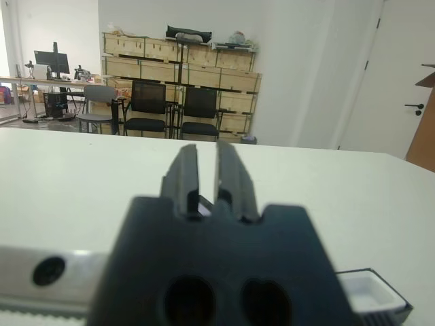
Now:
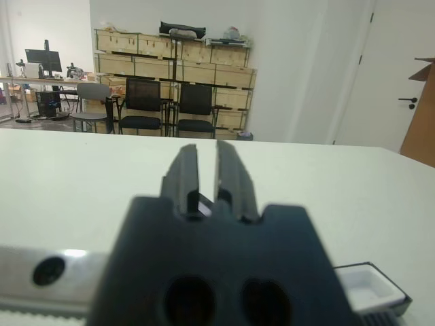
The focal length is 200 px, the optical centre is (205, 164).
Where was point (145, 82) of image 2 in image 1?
[151, 85]
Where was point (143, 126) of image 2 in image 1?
[147, 128]
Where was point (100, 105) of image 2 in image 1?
[106, 107]
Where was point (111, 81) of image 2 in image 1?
[117, 84]
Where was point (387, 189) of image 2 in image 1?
[391, 196]
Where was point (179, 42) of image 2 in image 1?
[185, 46]
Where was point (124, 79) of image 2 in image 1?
[130, 81]
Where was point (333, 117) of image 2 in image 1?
[338, 123]
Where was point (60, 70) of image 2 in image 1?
[67, 72]
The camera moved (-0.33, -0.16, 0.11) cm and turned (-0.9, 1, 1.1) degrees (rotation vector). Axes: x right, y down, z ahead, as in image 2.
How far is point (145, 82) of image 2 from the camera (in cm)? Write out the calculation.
Match in image 1: (151, 85)
Lens distortion: small
Corrected for the turn = (151, 85) rotated by (0.9, -1, -1.1) degrees = (145, 82)
Shift in x = 145 - 145 = 0 px, too small to triangulate
Estimated depth ~ 226.0 cm
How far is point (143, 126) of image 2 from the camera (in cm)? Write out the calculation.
Match in image 1: (147, 128)
Lens distortion: small
Corrected for the turn = (147, 128) rotated by (0.9, -1, -1.1) degrees = (142, 126)
Shift in x = 142 - 143 = -1 px, too small to triangulate
Estimated depth ~ 213.4 cm
